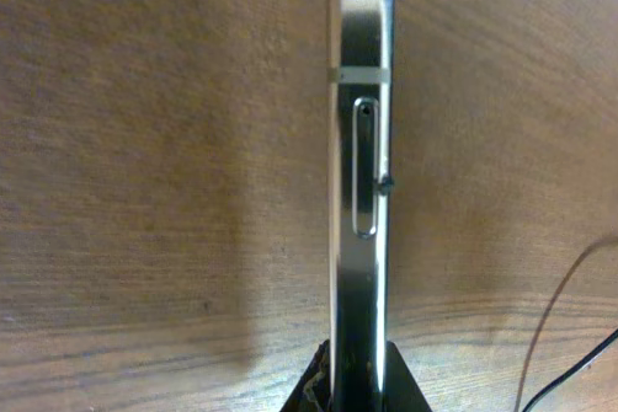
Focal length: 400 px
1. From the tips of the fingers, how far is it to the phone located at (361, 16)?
2.9 inches
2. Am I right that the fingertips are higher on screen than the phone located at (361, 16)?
no
